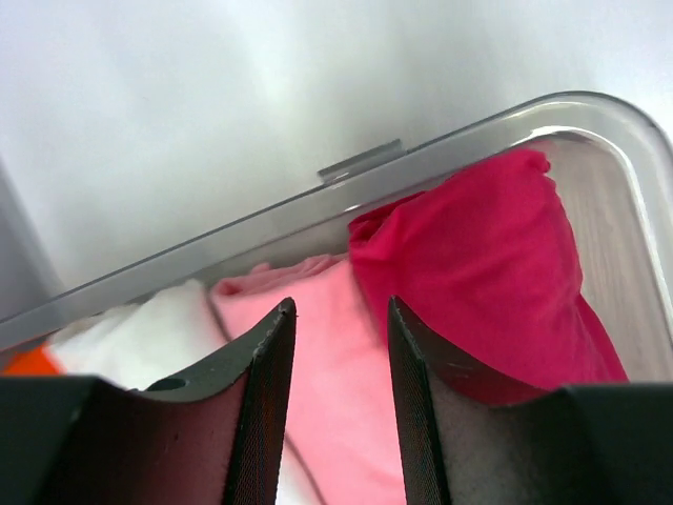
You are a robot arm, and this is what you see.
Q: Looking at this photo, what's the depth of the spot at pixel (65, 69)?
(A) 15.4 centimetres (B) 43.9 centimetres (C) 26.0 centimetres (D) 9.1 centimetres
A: (C) 26.0 centimetres
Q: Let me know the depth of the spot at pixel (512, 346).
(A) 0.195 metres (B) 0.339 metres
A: (A) 0.195 metres
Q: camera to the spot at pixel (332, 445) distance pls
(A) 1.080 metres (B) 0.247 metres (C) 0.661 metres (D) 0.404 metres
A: (B) 0.247 metres
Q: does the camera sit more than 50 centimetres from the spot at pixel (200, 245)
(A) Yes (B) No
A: (B) No
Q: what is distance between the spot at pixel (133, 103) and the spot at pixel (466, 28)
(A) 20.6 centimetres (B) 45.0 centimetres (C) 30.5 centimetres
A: (A) 20.6 centimetres
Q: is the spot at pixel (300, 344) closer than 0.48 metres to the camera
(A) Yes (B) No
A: (A) Yes
